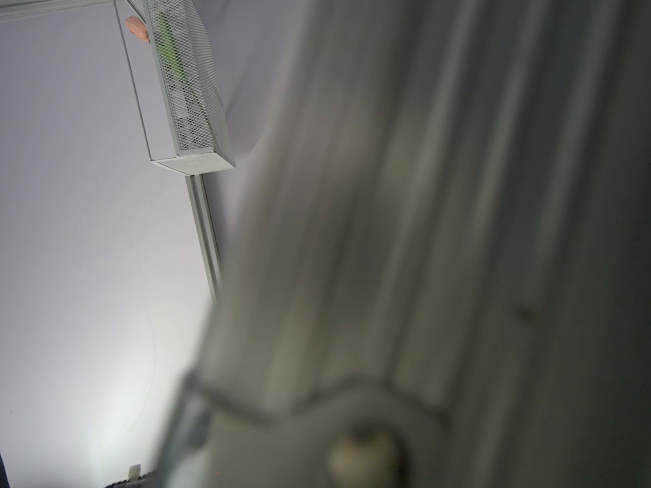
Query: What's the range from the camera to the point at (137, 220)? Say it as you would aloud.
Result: Sixty centimetres
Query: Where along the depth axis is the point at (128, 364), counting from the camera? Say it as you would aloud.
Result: Sixty-two centimetres
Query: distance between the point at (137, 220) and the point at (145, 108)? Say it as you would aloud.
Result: Twenty-two centimetres
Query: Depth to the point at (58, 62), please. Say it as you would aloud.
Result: Fifty-seven centimetres
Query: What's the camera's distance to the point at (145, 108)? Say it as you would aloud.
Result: Fifty-eight centimetres
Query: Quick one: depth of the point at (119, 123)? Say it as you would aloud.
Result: Fifty-eight centimetres
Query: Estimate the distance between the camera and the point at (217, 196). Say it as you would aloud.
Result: Sixty centimetres
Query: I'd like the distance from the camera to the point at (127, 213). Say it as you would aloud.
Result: Sixty centimetres
